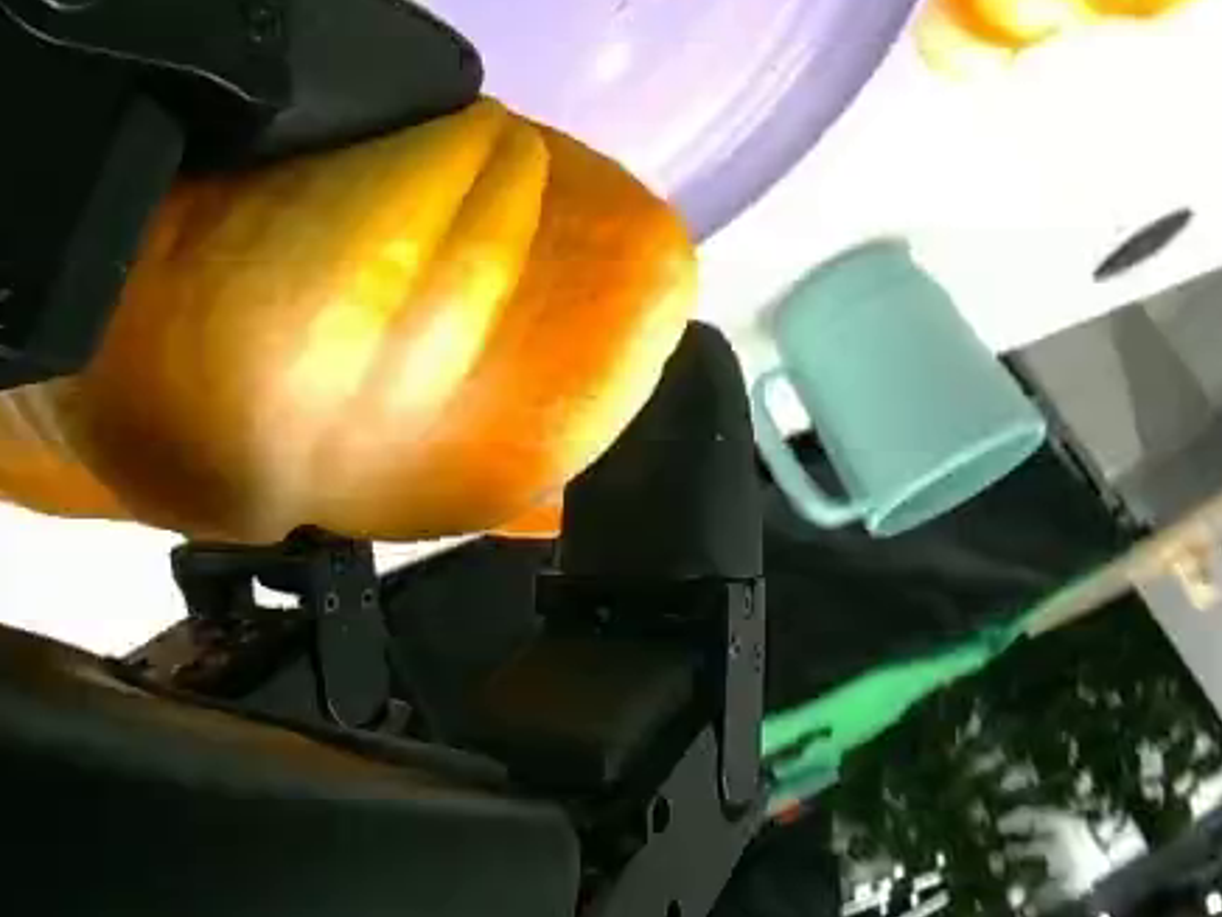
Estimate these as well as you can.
Is the mug thinner than 2 inches in width? Answer: No
State which way the mug must move sideways for it to be horizontally centred in the photo. Answer: Left
